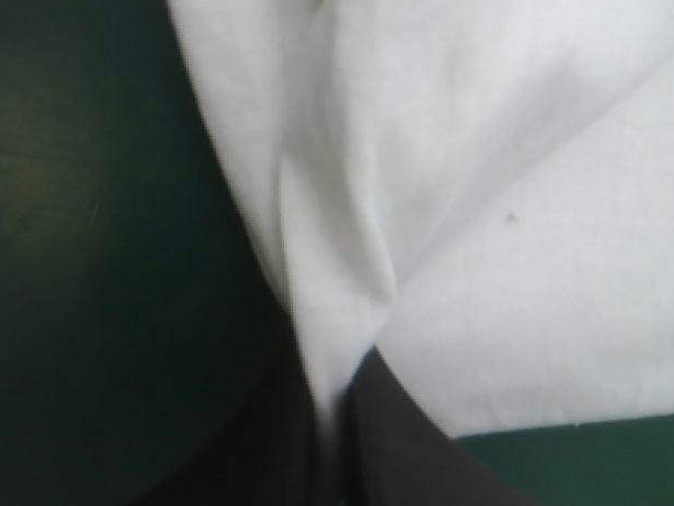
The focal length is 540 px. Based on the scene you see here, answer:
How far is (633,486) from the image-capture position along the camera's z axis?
0.146m

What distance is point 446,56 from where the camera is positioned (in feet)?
0.348

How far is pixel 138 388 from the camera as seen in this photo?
12.2cm

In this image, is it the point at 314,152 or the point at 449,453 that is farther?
the point at 314,152

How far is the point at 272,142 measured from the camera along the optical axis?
10.8 centimetres

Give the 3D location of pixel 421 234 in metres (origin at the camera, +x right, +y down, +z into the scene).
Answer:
(0.018, -0.004, 0.115)

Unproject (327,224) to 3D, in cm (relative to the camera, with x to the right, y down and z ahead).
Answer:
(-0.2, -0.6, 11.1)

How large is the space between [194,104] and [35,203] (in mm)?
36

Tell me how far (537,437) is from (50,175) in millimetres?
124

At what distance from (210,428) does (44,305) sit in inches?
1.76

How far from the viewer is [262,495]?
63 mm

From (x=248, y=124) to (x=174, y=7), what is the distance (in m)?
0.024

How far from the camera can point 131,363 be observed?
11.9 cm

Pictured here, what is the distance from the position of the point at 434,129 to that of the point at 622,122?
0.044 metres

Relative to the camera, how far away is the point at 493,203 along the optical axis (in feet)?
0.392

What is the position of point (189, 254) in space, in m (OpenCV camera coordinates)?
(-0.030, 0.000, 0.112)

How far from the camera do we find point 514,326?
12.5cm

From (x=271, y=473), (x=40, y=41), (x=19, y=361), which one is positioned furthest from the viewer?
(x=19, y=361)

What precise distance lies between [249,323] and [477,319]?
5.0 centimetres

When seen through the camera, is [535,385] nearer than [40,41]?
No

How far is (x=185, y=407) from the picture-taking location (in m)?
0.124

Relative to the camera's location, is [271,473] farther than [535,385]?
No

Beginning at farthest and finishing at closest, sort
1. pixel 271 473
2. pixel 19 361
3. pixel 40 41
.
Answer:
pixel 19 361
pixel 40 41
pixel 271 473
